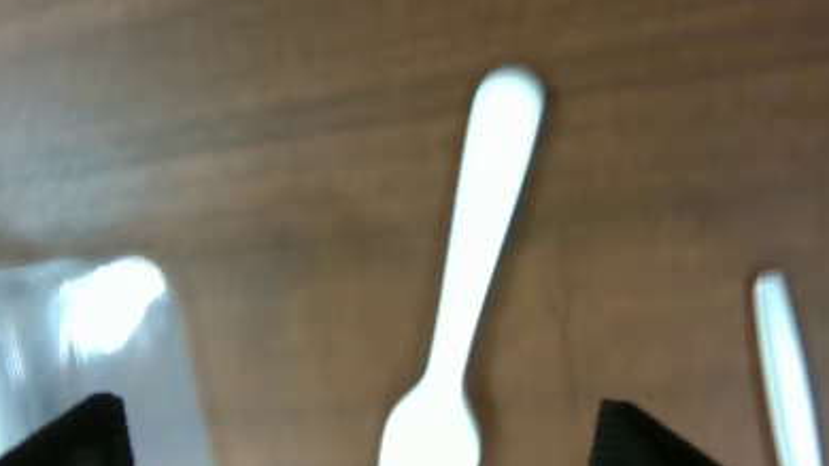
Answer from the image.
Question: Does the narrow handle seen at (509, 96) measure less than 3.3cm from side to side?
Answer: yes

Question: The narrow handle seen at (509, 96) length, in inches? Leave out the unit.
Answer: 4.3

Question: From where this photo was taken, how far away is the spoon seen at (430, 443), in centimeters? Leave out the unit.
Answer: 23.9

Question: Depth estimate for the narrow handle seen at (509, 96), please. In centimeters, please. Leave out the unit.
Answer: 22.7

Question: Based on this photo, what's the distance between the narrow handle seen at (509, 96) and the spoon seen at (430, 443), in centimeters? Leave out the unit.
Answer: 12.2

